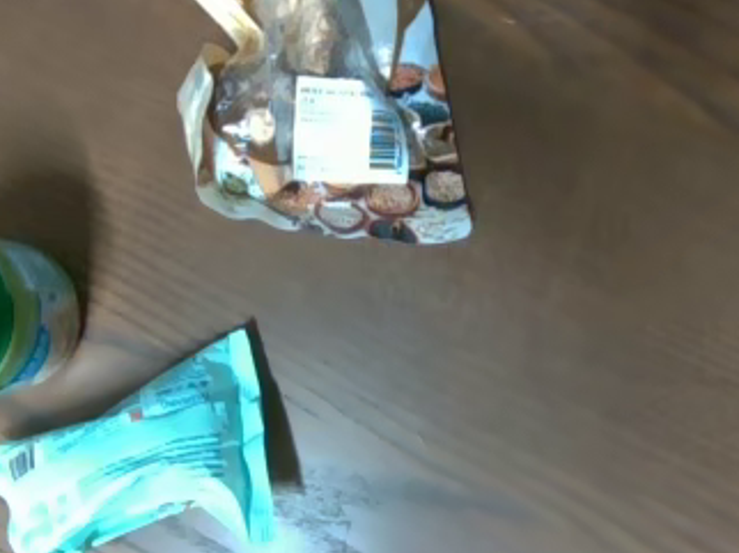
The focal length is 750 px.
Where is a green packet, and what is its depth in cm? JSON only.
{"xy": [166, 455], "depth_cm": 28.6}
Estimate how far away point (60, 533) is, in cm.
28.8
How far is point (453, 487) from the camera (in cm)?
31.8
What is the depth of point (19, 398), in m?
0.339
